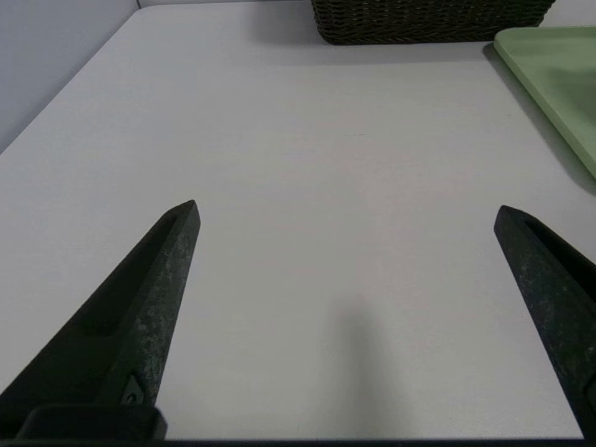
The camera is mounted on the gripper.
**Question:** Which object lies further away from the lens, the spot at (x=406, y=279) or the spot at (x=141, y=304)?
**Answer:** spot at (x=406, y=279)

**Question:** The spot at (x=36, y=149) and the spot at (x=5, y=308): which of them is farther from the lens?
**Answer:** spot at (x=36, y=149)

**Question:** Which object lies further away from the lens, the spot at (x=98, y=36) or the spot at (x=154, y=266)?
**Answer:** spot at (x=98, y=36)

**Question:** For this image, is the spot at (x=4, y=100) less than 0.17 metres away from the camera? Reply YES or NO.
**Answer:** NO

